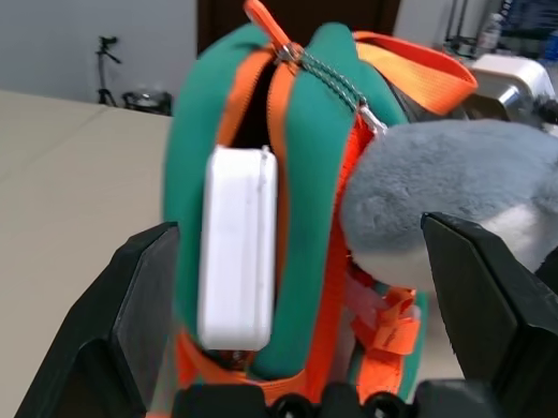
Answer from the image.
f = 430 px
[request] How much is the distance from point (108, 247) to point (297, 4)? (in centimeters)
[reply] 197.9 cm
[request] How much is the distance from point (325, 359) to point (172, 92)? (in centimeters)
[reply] 239.5 cm
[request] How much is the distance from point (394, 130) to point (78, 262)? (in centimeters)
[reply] 35.0 cm
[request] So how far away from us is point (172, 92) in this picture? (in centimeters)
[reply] 240.8 cm
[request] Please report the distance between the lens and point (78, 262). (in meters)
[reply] 0.415 m
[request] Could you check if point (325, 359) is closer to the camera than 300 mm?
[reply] yep
